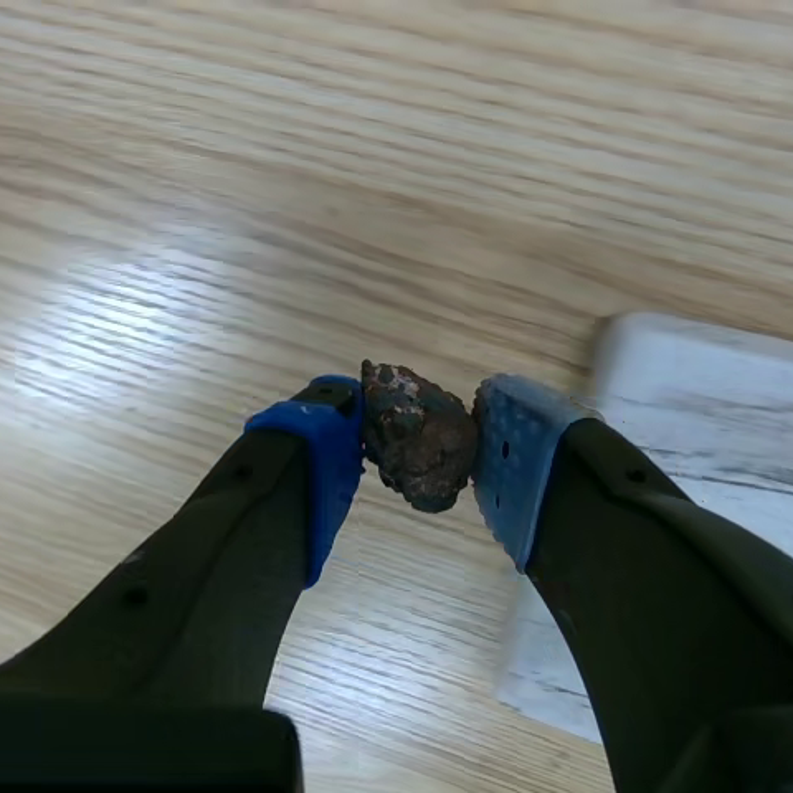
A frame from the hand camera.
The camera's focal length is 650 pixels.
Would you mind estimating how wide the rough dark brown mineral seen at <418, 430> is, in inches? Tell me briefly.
The physical width of the rough dark brown mineral seen at <418, 430> comes out to 0.9in.

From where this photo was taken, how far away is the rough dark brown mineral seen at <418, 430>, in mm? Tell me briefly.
Along the camera's viewing axis, the rough dark brown mineral seen at <418, 430> is 129mm out.

